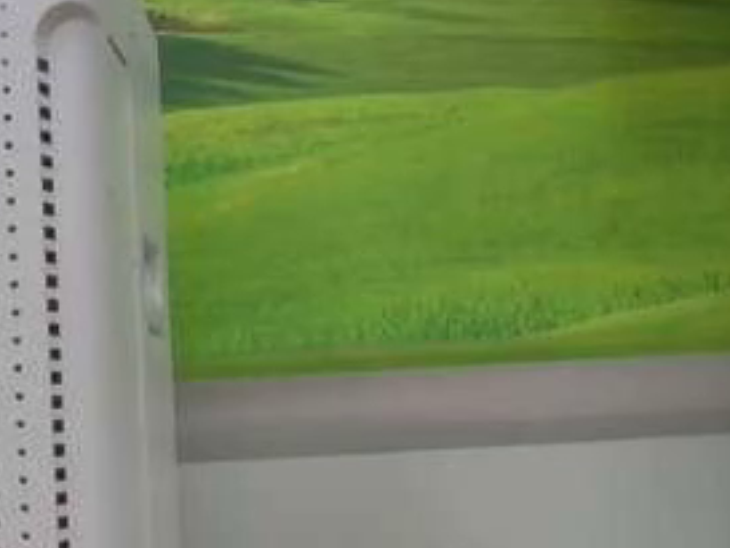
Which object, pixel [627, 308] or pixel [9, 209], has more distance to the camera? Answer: pixel [627, 308]
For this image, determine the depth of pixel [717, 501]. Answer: 1098 millimetres
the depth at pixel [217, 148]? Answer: 1122 millimetres
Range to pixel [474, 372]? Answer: 1105 millimetres
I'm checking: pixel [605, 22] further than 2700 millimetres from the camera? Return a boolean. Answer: false
